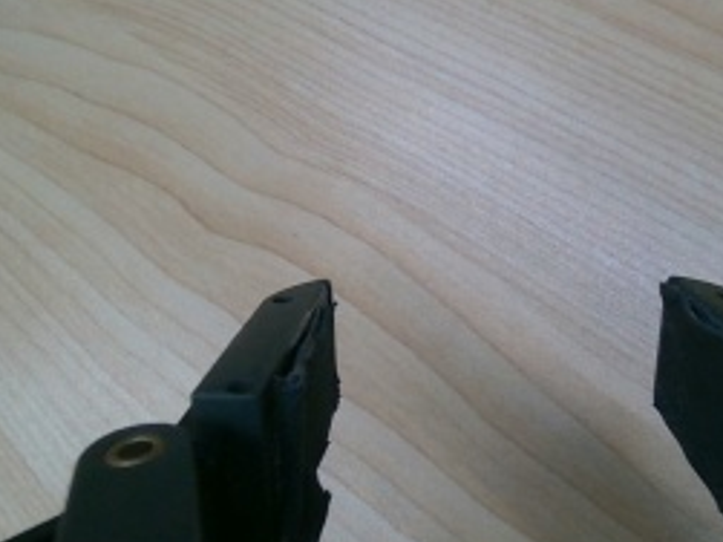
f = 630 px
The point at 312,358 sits 0.085 meters from the camera.
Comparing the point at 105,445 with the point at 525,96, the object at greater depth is the point at 525,96.
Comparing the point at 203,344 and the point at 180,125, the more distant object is the point at 180,125.
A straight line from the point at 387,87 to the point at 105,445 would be 0.127 meters long.
